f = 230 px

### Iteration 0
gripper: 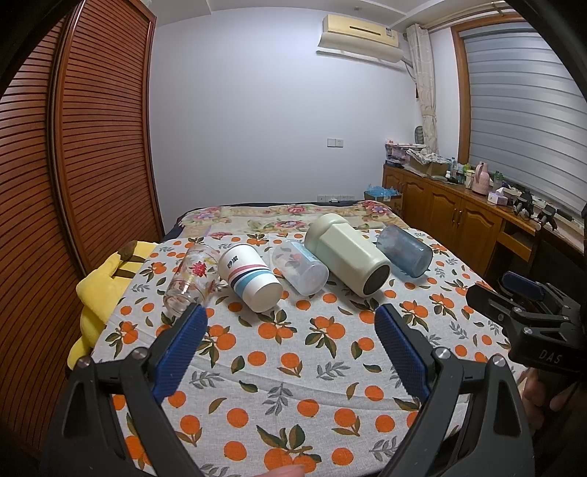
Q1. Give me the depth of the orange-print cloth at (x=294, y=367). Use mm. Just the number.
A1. 215

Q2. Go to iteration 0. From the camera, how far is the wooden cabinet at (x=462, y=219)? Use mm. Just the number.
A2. 1232

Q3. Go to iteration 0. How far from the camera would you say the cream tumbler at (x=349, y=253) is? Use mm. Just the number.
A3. 311


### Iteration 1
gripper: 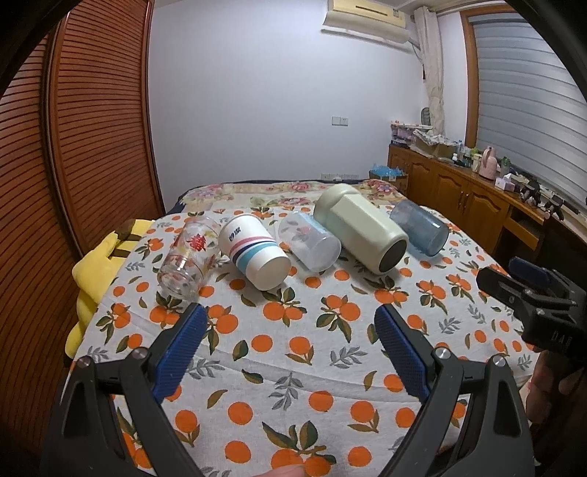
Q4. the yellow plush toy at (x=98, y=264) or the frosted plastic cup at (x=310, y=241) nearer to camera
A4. frosted plastic cup

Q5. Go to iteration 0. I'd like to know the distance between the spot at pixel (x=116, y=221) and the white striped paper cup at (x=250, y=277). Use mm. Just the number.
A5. 860

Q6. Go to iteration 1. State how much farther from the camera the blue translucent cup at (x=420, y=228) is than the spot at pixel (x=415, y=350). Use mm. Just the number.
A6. 251

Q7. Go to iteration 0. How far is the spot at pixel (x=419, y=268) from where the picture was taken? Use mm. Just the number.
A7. 342

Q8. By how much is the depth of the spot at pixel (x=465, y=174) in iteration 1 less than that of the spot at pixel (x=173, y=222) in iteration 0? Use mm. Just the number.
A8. 1027

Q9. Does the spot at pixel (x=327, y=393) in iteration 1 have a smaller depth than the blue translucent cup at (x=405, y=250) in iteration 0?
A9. Yes.

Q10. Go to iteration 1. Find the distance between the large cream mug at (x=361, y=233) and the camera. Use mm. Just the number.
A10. 275

